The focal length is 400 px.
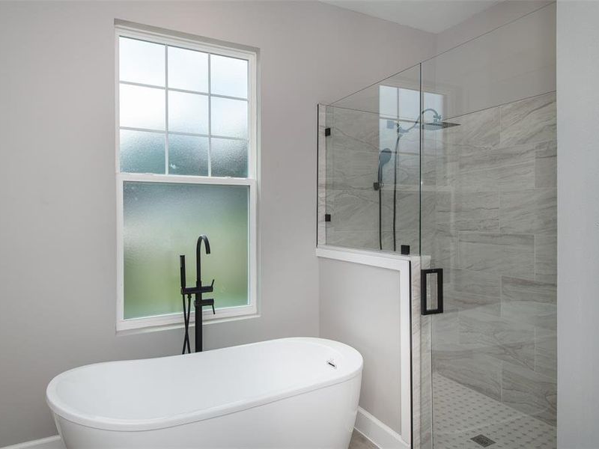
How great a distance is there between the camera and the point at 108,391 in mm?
2023

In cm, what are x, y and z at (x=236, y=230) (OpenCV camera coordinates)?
(-43, 4, 275)

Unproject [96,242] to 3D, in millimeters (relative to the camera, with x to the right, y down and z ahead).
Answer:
(-1160, 104, 2267)

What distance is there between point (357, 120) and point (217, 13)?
1.14 metres

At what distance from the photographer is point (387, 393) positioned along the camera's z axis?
230cm

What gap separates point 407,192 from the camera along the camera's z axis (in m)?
2.26

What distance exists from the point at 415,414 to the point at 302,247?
4.22 feet

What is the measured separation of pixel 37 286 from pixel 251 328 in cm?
129

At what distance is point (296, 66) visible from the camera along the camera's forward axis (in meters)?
2.86

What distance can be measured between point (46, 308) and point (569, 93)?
2513 millimetres

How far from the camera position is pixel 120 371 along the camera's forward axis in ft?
6.81

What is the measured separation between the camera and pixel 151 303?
2484mm

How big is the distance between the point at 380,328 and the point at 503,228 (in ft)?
3.08

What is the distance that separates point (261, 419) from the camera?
175cm

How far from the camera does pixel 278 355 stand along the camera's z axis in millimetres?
2472

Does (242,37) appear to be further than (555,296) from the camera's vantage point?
Yes

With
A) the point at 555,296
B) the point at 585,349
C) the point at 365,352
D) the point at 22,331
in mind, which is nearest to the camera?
the point at 585,349

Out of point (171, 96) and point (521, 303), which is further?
point (171, 96)

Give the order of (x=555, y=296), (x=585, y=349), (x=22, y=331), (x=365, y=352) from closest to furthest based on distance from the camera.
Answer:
(x=585, y=349), (x=555, y=296), (x=22, y=331), (x=365, y=352)

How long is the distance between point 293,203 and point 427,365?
1363 millimetres

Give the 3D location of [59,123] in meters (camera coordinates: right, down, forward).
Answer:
(-1.32, -0.56, 2.18)

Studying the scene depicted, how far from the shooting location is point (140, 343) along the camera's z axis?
2.39 meters

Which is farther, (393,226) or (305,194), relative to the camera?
(305,194)
